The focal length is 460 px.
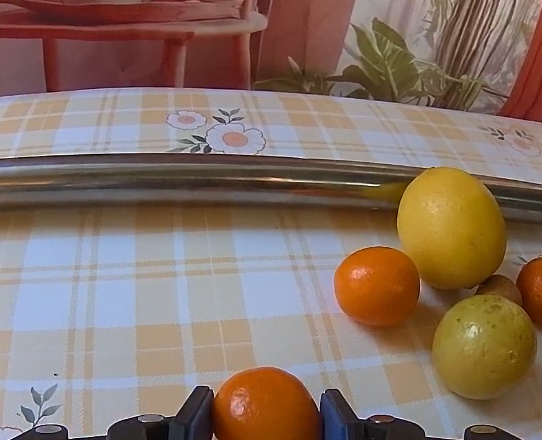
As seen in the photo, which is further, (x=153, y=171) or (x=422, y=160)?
(x=422, y=160)

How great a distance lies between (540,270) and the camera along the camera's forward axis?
0.220m

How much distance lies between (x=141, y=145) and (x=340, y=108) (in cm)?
16.4

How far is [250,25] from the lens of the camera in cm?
60.2

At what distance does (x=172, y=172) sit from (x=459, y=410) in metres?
0.179

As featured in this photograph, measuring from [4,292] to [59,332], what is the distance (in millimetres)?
38

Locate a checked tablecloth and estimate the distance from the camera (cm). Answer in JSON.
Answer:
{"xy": [86, 303], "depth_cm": 19.4}

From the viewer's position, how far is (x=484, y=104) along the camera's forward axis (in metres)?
0.685

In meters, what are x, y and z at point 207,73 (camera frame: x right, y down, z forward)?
(-0.088, -0.211, 0.639)

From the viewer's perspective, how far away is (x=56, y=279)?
0.657 ft

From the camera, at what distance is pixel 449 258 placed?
20.7 centimetres

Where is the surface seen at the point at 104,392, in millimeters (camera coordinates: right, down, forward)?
(-66, 66, 166)

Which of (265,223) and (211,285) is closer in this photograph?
(211,285)

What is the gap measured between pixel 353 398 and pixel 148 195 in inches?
5.49

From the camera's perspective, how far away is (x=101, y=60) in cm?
60.1

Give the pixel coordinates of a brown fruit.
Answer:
(500, 289)

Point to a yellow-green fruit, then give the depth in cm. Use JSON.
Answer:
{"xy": [484, 347], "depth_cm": 16.9}

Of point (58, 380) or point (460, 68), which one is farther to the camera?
point (460, 68)

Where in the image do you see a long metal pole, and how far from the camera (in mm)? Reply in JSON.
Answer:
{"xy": [179, 179], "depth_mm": 232}

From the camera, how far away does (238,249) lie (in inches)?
9.09

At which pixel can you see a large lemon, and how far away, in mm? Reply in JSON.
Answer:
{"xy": [451, 227], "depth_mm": 206}

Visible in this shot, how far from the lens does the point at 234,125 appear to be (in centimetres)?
31.8
